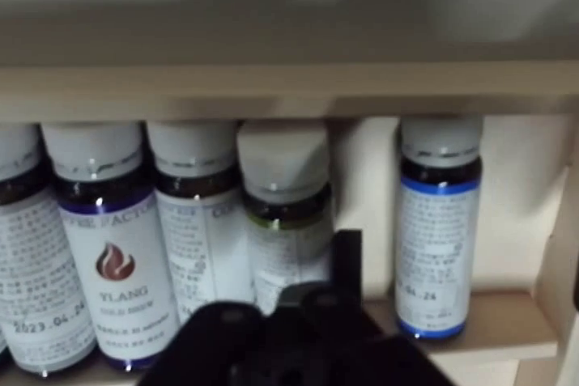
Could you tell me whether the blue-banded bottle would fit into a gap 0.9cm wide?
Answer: Nope.
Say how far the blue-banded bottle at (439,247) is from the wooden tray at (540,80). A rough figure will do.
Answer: About 5cm.
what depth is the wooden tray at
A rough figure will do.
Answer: About 15cm.
